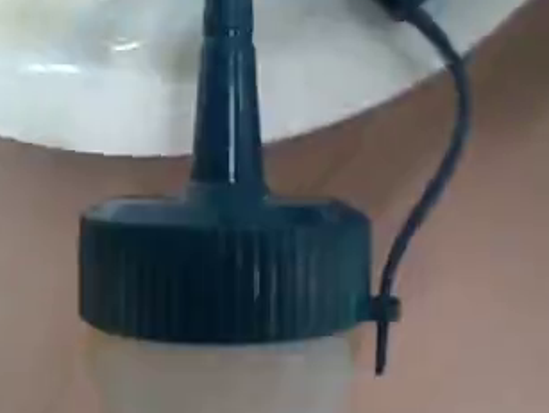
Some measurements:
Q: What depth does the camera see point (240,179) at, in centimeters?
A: About 11.3 centimeters.
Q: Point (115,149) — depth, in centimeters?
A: About 15.9 centimeters.
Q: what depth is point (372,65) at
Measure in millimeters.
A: About 154 millimeters.
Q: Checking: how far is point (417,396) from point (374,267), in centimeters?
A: About 9.7 centimeters.
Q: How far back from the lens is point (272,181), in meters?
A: About 0.201 meters.
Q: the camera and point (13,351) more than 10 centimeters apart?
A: Yes.
